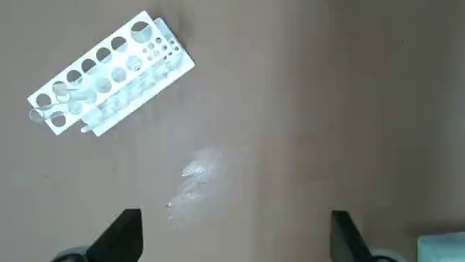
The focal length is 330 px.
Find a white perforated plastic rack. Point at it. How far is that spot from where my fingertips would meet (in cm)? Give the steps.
Where the fingertips would meet: at (238, 216), depth ≈ 15.6 cm
White perforated plastic rack: at (141, 58), depth ≈ 47.2 cm
Ahead = object depth − fingertip depth = 47.2 − 15.6 = 31.6 cm
Right of the fingertips ≈ -15.8 cm
Down from the fingertips ≈ -12.5 cm
Straight-line distance = √(ahead² + right² + down²) = √(31.6² + (-15.8)² + (-12.5)²) = 37.5 cm
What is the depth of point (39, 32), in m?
0.556
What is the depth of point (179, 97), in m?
0.579
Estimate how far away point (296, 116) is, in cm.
58.9
